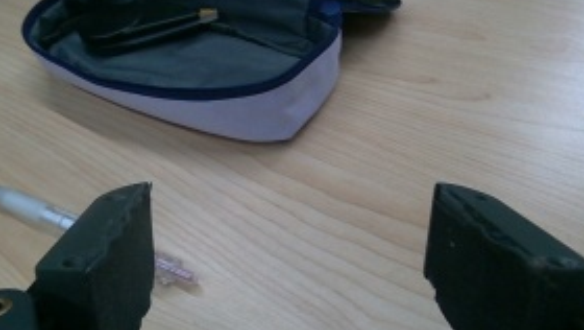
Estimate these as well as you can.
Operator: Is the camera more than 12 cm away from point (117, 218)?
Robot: no
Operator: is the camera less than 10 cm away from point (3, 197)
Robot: no
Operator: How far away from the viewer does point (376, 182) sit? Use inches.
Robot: 9.6 in
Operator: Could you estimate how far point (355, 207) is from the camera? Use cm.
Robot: 23.2 cm
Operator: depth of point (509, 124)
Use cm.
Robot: 26.6 cm
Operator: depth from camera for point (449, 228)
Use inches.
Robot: 3.6 in
